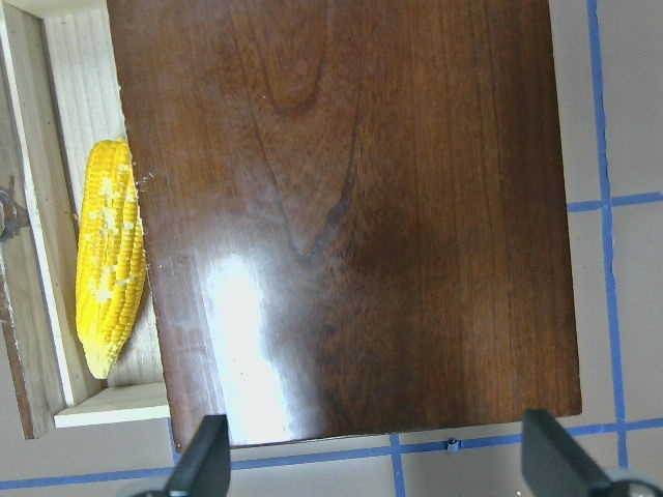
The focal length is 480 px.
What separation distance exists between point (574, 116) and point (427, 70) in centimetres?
27.5

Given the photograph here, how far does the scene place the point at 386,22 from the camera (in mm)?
282

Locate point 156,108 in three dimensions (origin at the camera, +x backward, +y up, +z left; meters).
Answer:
(-0.291, 0.086, 0.108)

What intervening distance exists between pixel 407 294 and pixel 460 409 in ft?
0.26

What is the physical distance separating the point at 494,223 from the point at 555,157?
5.2 centimetres

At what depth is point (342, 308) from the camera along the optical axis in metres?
0.30

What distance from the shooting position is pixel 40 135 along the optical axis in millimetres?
366

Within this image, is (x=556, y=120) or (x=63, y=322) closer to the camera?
(x=556, y=120)

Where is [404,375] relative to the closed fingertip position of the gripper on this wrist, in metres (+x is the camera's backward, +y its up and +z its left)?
(-0.141, -0.021, -0.031)

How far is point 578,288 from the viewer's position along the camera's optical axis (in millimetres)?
499

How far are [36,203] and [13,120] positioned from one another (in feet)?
0.20

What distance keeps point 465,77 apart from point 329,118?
0.08m

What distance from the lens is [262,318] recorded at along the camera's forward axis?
301 millimetres

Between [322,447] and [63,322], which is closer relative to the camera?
[63,322]

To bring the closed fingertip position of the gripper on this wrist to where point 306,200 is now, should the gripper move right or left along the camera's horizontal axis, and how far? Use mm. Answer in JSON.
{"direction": "left", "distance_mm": 30}

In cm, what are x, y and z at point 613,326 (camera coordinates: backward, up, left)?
(-50.1, -8.0, -29.2)

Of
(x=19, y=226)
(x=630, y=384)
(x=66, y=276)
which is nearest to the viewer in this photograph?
(x=19, y=226)

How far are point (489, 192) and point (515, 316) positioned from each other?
0.255ft

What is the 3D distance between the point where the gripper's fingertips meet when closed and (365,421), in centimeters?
15.4

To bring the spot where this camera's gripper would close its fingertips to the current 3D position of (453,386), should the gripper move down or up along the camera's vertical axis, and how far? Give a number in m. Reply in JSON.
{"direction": "down", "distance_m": 0.028}

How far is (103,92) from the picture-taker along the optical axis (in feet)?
1.25

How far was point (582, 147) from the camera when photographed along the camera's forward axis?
19.14 inches

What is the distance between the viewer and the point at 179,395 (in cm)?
30.7

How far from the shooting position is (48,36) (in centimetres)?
38.0

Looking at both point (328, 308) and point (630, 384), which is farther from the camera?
point (630, 384)

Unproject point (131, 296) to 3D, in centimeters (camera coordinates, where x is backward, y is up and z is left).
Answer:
(-36.1, -3.5, 15.3)

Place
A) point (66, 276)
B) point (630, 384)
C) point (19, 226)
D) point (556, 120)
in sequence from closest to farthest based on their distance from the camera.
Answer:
point (556, 120)
point (19, 226)
point (66, 276)
point (630, 384)
